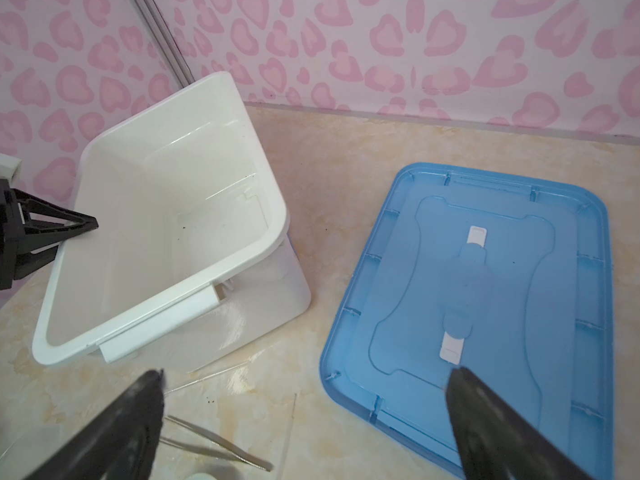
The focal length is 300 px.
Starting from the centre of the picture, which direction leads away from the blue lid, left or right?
Left
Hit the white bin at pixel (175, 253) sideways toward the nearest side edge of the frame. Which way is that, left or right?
Left
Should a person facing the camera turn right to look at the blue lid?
No
